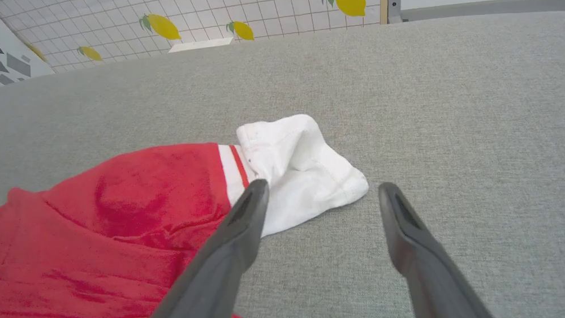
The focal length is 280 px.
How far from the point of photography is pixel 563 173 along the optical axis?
16.0cm

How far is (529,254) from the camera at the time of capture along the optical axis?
0.451ft

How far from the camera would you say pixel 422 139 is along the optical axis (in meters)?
0.198

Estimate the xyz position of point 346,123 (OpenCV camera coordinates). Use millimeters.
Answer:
(54, -29, 227)

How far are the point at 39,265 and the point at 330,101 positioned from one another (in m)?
0.234

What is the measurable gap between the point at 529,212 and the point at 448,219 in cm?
4.9

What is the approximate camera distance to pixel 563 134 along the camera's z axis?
0.579ft

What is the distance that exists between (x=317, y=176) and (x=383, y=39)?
0.212m

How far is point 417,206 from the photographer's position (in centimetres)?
16.8

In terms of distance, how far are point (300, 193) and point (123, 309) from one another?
0.386ft

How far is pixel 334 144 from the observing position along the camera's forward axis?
8.47 inches

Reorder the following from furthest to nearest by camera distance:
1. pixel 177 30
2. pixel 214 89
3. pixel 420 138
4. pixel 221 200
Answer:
pixel 177 30, pixel 214 89, pixel 420 138, pixel 221 200

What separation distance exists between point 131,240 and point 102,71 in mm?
346

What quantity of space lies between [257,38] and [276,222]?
2.664 ft

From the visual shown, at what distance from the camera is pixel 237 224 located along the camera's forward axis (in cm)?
8.3

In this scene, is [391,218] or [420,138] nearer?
[391,218]

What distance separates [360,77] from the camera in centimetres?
26.3

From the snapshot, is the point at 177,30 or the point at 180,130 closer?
the point at 180,130

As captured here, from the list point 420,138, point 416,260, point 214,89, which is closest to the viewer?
point 416,260

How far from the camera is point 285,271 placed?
0.168 meters

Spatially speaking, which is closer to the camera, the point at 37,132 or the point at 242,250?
the point at 242,250

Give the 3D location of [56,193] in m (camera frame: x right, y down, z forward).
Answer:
(-0.149, 0.023, 0.197)

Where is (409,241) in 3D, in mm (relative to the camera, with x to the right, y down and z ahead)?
(35, 23, 74)
